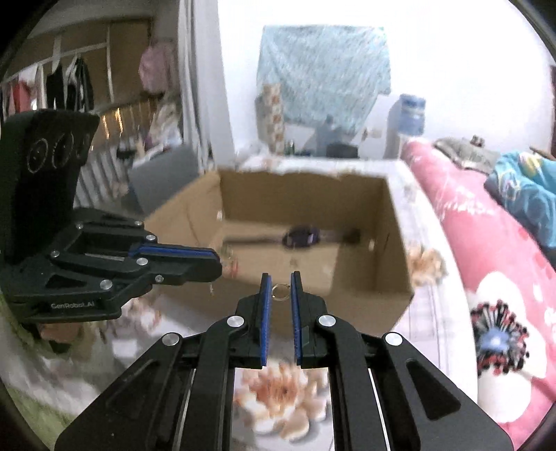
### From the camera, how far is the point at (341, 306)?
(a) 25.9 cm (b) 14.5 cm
b

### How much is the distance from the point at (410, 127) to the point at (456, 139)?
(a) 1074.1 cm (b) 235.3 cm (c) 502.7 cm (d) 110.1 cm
d

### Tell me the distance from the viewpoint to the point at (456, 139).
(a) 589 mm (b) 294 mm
a

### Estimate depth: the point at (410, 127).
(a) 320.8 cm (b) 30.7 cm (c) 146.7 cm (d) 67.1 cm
c

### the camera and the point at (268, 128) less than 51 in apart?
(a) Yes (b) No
b

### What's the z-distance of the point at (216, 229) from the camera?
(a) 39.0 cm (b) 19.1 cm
a

